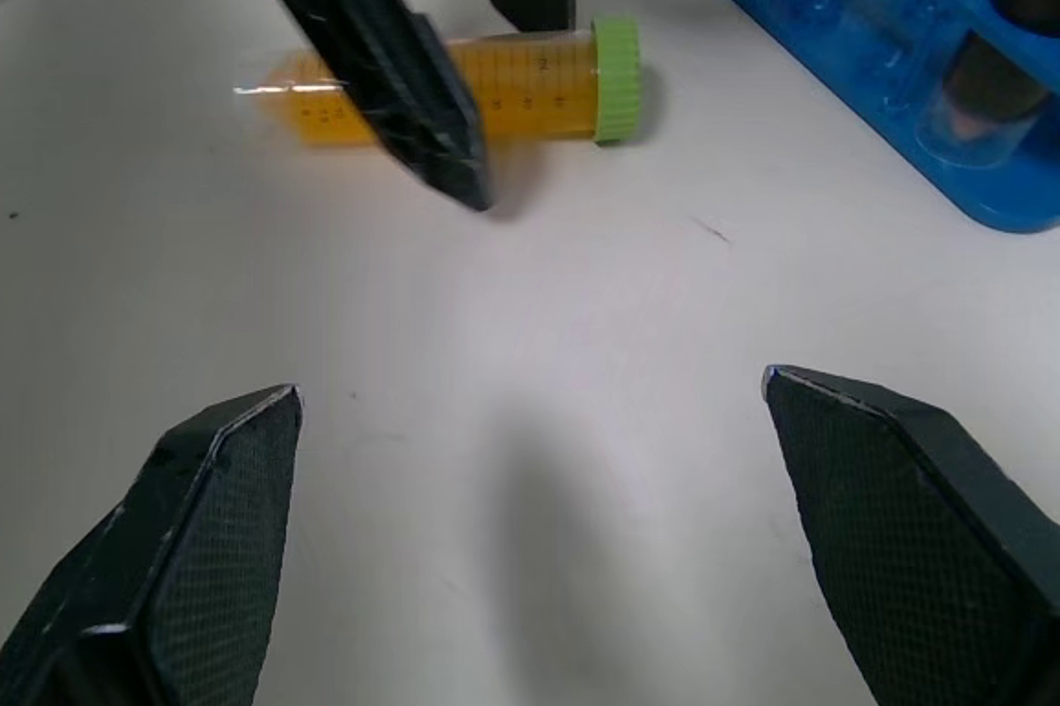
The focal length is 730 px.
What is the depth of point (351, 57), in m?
0.162
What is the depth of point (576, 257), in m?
0.194
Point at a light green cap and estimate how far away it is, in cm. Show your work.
Pixel: (617, 39)
Edges: (616, 17), (618, 140)
Span in pixels = sqrt((618 - 616)**2 + (140 - 17)**2) = 123 px
True span ~ 3.3 cm
Depth = focal length * true span / span in pixels = 730 * 3.3 / 123 = 19.6 cm
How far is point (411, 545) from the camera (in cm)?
15.0
